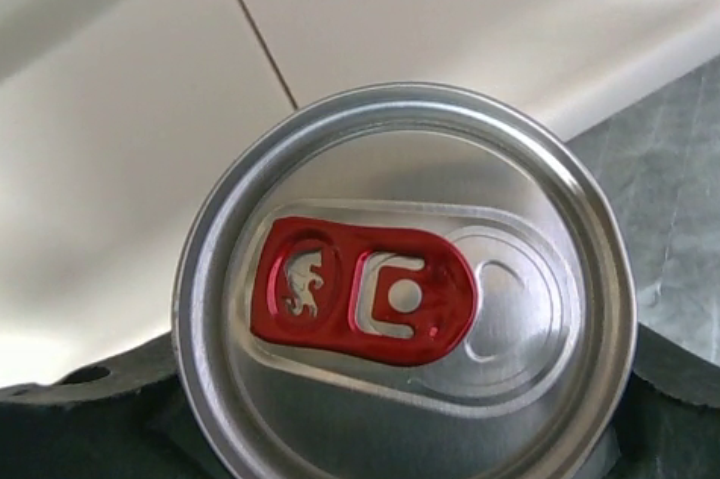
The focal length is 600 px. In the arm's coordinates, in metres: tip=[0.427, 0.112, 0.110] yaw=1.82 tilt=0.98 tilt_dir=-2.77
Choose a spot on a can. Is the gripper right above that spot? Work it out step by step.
Can: pixel (403, 296)
Where the gripper would land: (471, 263)
Offset right in the picture ≈ 0.015 m (as if seen from straight overhead; perspective puts the point's pixel left of the landing spot)
Offset up in the picture ≈ -0.001 m
Picture right, in the arm's axes = (cos(yaw), sin(yaw)) = (cos(1.82), sin(1.82)) = (-0.247, 0.969)
Picture up, in the arm's axes = (-sin(yaw), cos(yaw)) = (-0.969, -0.247)
Move = offset right * picture right + offset up * picture up = 0.015 * (-0.247, 0.969) + (-0.001) * (-0.969, -0.247) = (-0.003, 0.015) m
New position = tip + move = (0.427, 0.112) + (-0.003, 0.015) = (0.424, 0.127) m
Length of the move = sqrt((-0.003)^2 + 0.015^2) = 0.015 m
Lined up (within 0.02 m)? 0.015 < 0.02, so yes
